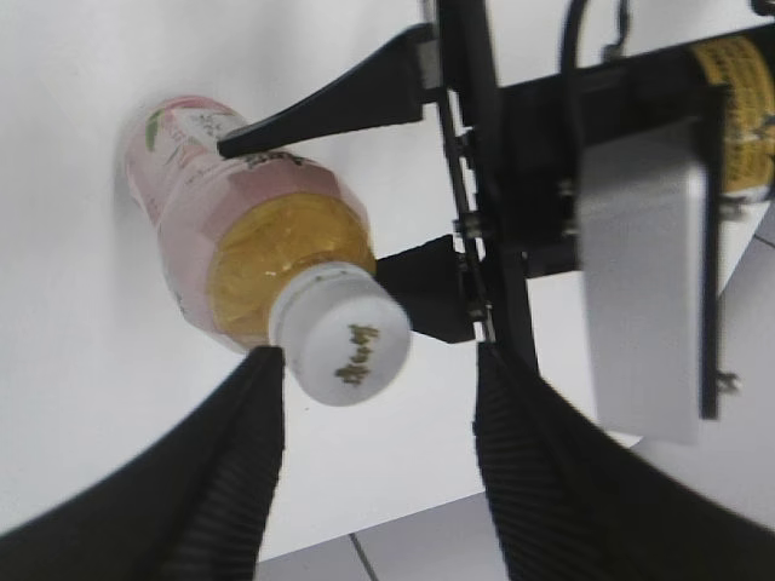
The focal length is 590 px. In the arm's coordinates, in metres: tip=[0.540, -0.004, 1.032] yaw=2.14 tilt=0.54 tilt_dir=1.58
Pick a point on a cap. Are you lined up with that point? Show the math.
Cap: pixel (343, 333)
Spot straight below the gripper: (324, 301)
Error right in the image ≈ 0.002 m
Error up in the image ≈ -0.008 m
Image right, in the arm's axes = (cos(yaw), sin(yaw)) = (cos(2.14), sin(2.14)) = (-0.539, 0.842)
Image up, in the arm's axes = (-sin(yaw), cos(yaw)) = (-0.842, -0.539)
Move = error right × image right + error up × image up = 0.002 × (-0.539, 0.842) + (-0.008) × (-0.842, -0.539) = (0.006, 0.006) m
New position = tip + move = (0.540, -0.004) + (0.006, 0.006) = (0.546, 0.002) m
Distance to move = √(0.006² + 0.006²) = 0.008 m
Lined up (within 0.02 m)? 0.008 < 0.02, so yes
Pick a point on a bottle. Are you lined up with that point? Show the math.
Bottle: pixel (264, 245)
Spot straight below the gripper: (324, 301)
Error right in the image ≈ -0.003 m
Error up in the image ≈ -0.010 m (as if seen from straight overhead; perspective puts the point's pixel above the landing spot)
Image right, in the arm's axes = (cos(yaw), sin(yaw)) = (cos(2.14), sin(2.14)) = (-0.539, 0.842)
Image up, in the arm's axes = (-sin(yaw), cos(yaw)) = (-0.842, -0.539)
Move = error right × image right + error up × image up = -0.003 × (-0.539, 0.842) + (-0.010) × (-0.842, -0.539) = (0.010, 0.003) m
New position = tip + move = (0.540, -0.004) + (0.010, 0.003) = (0.550, -0.001) m
Distance to move = √(0.010² + 0.003²) = 0.010 m
Lined up (within 0.02 m)? 0.010 < 0.02, so yes
